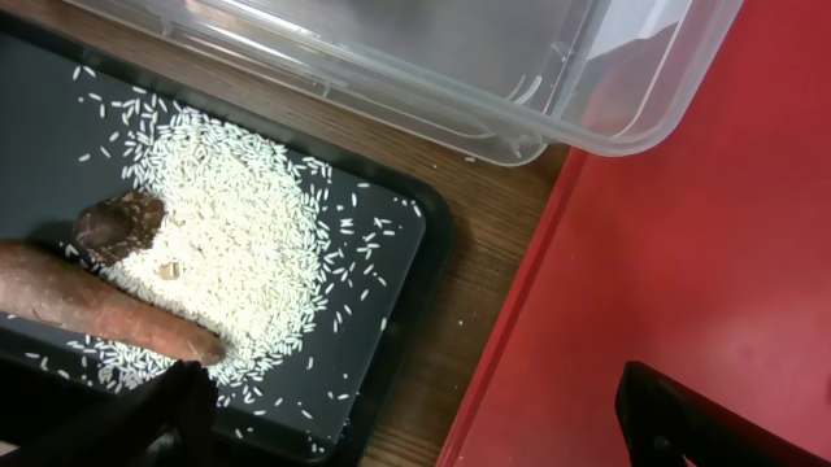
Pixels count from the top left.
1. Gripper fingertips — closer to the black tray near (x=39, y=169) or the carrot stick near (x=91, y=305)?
Nearer: the carrot stick
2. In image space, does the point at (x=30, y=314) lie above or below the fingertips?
Above
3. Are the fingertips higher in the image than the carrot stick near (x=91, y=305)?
No
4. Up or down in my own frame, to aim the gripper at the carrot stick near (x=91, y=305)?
Down
